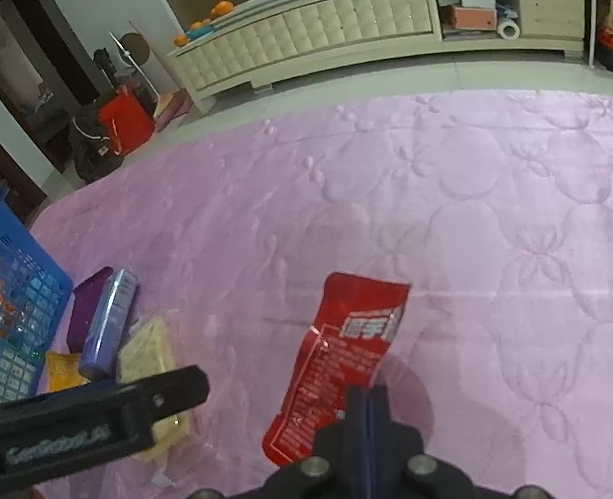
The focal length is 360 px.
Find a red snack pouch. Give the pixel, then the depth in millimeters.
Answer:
(346, 356), 133 millimeters

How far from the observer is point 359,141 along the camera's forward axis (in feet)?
0.833

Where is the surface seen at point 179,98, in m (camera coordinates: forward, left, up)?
(1.864, 0.760, 0.892)

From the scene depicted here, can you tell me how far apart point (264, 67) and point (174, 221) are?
4.379 ft

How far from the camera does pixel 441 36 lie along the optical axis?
43.56 inches

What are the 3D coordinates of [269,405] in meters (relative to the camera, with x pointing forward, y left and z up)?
(0.156, 0.019, -0.072)

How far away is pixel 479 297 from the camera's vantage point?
14.8cm

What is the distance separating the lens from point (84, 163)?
1.659m

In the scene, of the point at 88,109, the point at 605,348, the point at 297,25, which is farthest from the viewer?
the point at 88,109

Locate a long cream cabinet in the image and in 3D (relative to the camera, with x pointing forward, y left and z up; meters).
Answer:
(363, 30), at (1.173, -0.177, 0.852)

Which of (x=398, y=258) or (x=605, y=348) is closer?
(x=605, y=348)

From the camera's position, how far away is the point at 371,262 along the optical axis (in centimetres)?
18.4

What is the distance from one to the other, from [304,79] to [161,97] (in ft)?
3.092

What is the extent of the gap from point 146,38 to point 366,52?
4.142 feet

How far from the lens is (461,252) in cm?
16.7

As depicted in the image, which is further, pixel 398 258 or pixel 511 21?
pixel 511 21

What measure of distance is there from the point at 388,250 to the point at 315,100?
120.8 cm

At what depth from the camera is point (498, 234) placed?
0.539 ft

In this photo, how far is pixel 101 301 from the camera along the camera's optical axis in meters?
0.228
